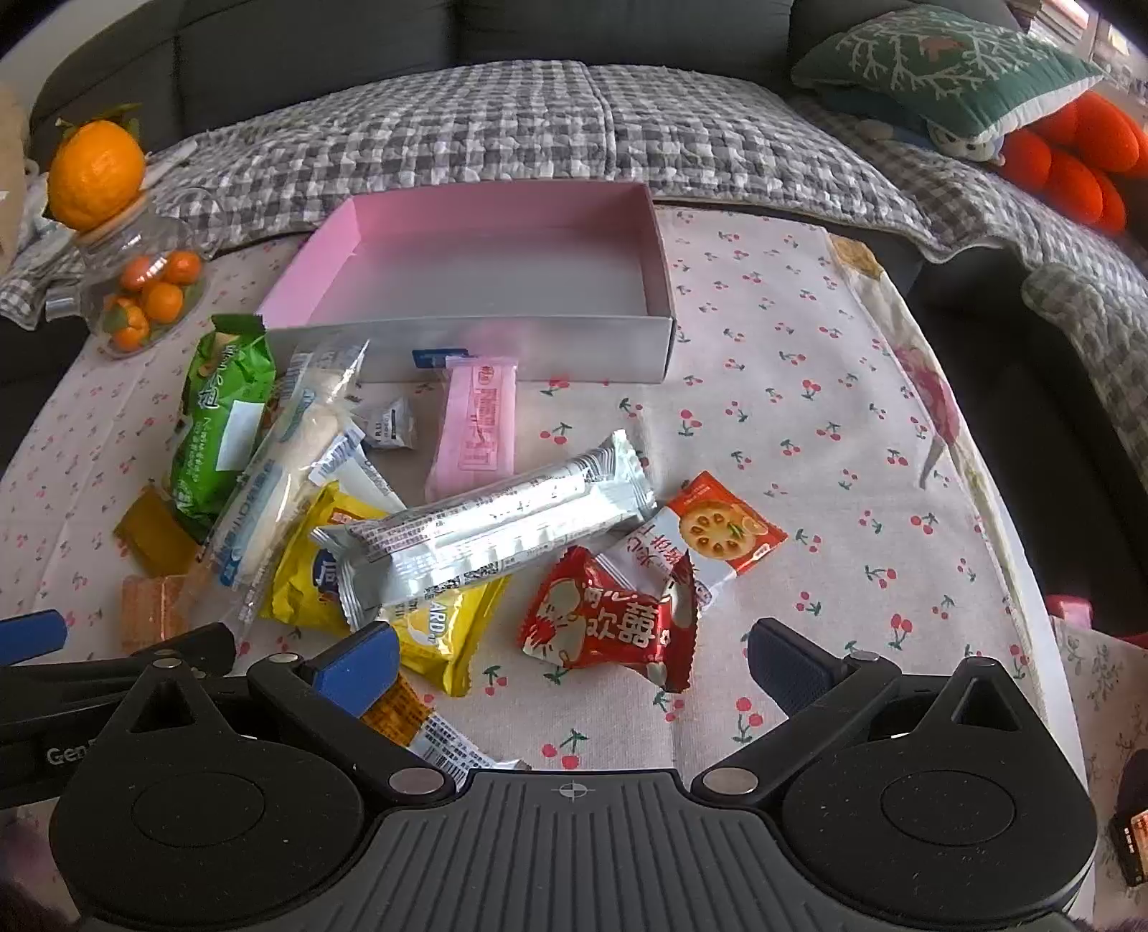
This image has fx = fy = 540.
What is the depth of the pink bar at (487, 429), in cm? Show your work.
Physical size ≈ 3.4 cm
Edges: (441, 428), (515, 430)
Size in the image = sqrt((515 - 441)^2 + (430 - 428)^2) = 74 px
Depth = focal length * physical size / size in the image = 540 * 3.4 / 74 = 24.8 cm
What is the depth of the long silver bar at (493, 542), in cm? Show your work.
Physical size ≈ 3.2 cm
Edges: (476, 490), (503, 573)
Size in the image = sqrt((503 - 476)^2 + (573 - 490)^2) = 87 px
Depth = focal length * physical size / size in the image = 540 * 3.2 / 87 = 19.9 cm
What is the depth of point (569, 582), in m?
0.213
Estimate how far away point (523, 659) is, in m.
0.204
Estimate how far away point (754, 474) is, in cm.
25.7
